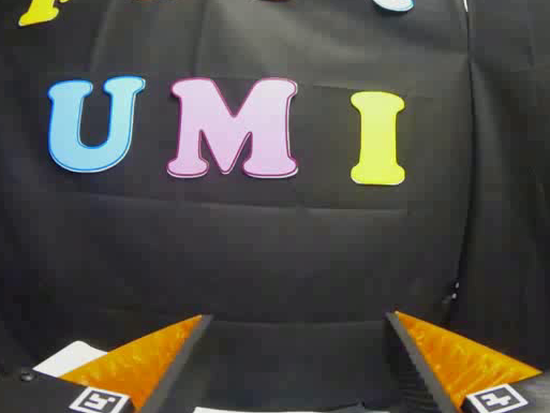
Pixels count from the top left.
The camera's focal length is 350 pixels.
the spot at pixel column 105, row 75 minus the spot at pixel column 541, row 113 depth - 21.1 centimetres
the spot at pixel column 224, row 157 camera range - 94.5 centimetres
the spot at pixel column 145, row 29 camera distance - 90.2 centimetres
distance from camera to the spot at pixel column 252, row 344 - 101.6 centimetres
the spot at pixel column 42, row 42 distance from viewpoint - 86.1 centimetres
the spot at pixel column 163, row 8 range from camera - 90.2 centimetres
